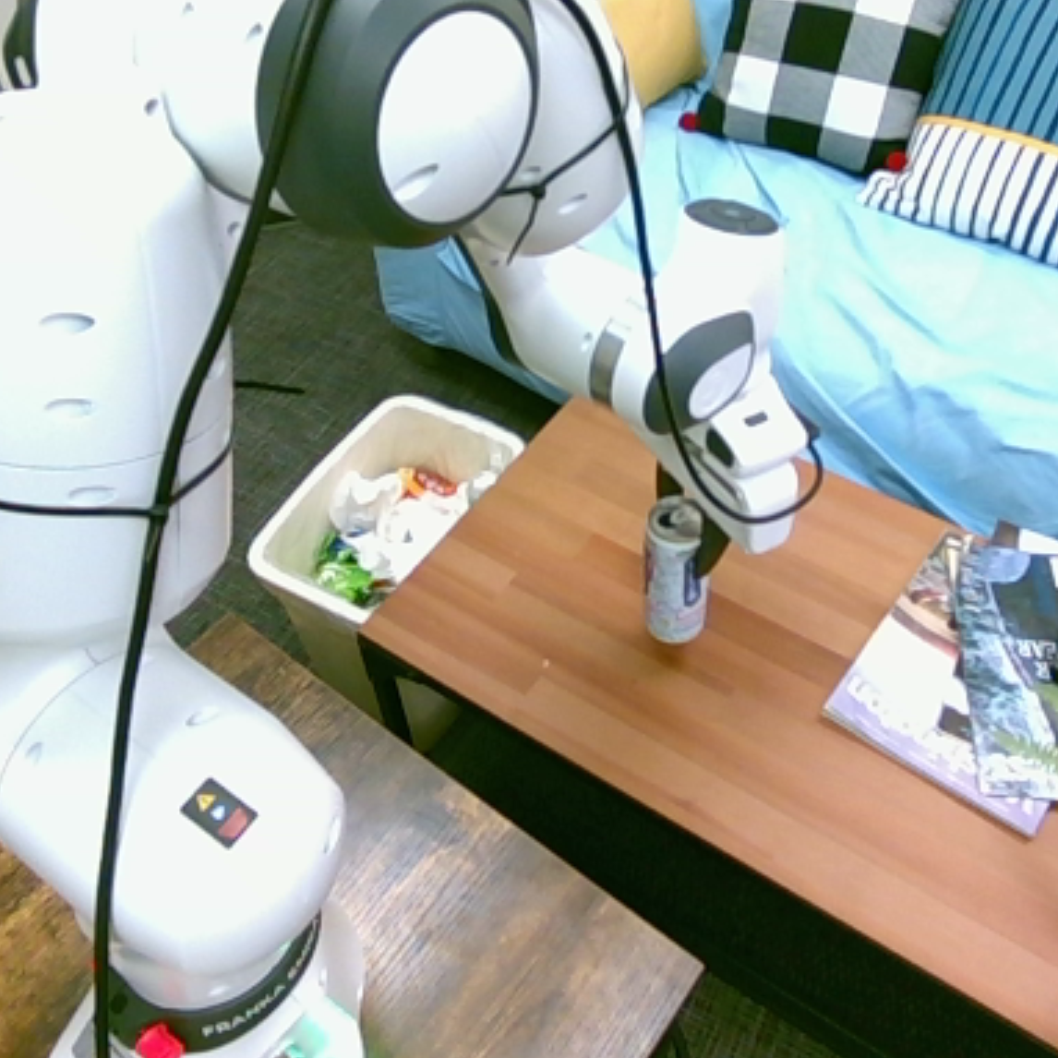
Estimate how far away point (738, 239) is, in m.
0.742
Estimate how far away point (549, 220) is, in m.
0.536
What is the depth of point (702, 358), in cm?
71.7
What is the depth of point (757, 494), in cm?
82.3
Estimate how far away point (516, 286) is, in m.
0.734
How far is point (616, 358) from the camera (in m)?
0.728
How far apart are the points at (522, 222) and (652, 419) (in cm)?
23.0
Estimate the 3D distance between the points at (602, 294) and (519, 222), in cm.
21.1
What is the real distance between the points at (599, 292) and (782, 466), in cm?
20.5
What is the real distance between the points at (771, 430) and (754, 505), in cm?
5.8
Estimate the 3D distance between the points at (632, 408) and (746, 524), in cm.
17.0
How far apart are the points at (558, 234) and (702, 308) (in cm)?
20.5
